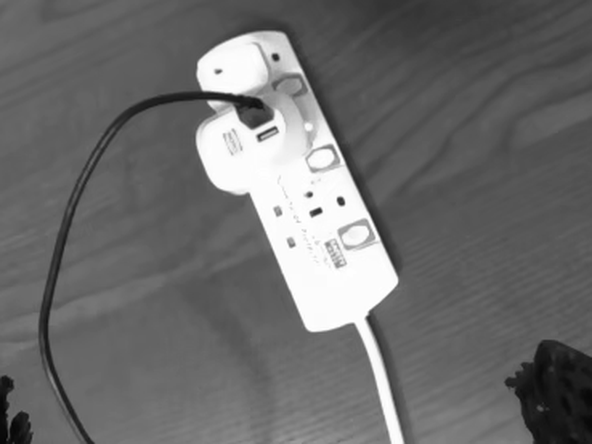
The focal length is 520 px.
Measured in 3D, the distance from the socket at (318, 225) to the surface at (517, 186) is 13 cm.
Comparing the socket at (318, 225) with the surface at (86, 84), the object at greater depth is the surface at (86, 84).
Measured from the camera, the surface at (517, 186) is 35 cm away.
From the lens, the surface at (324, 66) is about 38 cm away.
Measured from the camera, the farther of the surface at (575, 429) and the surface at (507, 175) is the surface at (507, 175).
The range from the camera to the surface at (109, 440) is 37 cm.
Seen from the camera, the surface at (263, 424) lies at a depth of 36 cm.
